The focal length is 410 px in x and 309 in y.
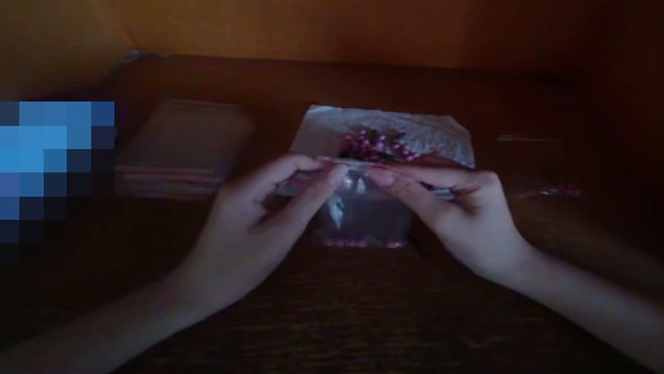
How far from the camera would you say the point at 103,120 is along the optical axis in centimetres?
40.2

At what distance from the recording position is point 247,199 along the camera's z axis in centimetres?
27.2

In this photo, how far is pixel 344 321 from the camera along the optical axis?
30.5 cm

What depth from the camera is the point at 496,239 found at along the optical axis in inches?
10.47

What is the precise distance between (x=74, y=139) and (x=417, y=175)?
0.292 meters

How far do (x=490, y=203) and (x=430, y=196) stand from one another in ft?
0.131

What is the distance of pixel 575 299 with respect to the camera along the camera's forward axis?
0.265 meters

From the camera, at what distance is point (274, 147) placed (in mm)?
407

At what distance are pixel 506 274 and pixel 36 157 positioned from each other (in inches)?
14.24

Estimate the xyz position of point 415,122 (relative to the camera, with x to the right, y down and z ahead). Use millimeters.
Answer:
(84, -85, 424)

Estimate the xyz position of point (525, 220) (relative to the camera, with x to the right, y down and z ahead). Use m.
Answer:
(0.158, 0.040, 0.340)

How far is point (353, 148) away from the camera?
39.7 centimetres

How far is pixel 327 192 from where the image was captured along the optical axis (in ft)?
0.908

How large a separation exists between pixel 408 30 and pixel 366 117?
14.5 centimetres

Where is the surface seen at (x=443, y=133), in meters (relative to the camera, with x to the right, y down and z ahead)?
(0.111, -0.066, 0.411)

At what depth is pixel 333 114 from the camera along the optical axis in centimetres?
43.7
